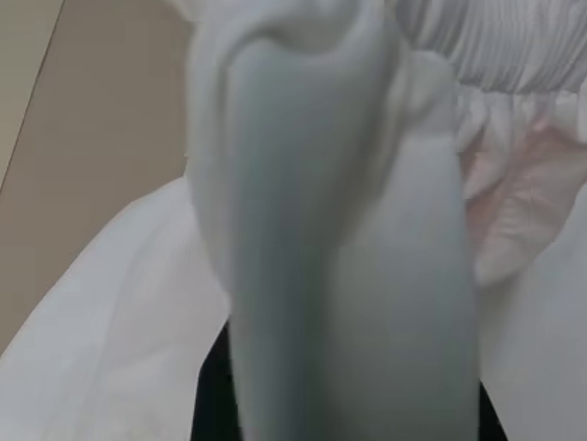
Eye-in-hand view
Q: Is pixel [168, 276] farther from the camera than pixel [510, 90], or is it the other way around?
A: Pixel [168, 276].
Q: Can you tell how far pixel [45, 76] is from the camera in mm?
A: Approximately 391 millimeters.
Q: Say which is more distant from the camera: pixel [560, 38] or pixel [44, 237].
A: Pixel [44, 237].
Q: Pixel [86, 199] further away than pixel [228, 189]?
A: Yes.
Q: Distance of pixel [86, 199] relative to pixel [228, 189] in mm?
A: Approximately 267 millimeters.
